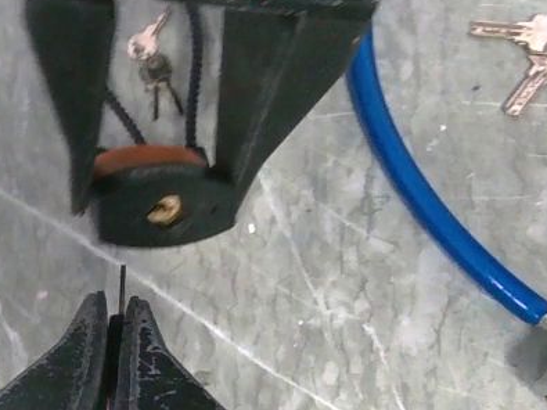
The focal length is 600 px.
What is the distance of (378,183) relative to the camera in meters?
0.288

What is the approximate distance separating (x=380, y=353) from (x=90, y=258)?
0.141 m

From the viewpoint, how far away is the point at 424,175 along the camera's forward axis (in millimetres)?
288

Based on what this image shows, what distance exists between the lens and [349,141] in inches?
11.47

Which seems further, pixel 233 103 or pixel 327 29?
pixel 233 103

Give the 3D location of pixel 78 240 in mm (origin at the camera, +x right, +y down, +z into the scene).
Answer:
(-96, 17, 284)

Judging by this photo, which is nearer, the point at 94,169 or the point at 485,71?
the point at 94,169

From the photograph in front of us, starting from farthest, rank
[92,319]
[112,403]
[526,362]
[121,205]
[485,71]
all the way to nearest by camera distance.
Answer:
1. [485,71]
2. [526,362]
3. [121,205]
4. [92,319]
5. [112,403]

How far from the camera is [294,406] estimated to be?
10.66 inches

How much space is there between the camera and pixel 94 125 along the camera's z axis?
0.554ft

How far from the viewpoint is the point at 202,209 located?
0.628 feet

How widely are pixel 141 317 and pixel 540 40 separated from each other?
0.243m

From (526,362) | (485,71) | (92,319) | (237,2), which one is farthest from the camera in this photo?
(485,71)

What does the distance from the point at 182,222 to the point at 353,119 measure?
0.129 metres

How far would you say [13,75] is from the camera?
300 millimetres

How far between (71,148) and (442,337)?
0.600 feet

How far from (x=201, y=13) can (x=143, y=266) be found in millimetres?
130

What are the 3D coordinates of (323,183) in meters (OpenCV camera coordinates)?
(0.022, -0.010, 0.288)

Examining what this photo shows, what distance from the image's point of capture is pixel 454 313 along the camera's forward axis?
278mm

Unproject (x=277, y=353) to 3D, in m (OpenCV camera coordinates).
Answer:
(0.001, 0.068, 0.275)

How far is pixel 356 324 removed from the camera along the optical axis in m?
0.277

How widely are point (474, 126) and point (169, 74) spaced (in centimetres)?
14.2

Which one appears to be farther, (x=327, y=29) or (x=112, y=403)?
(x=327, y=29)
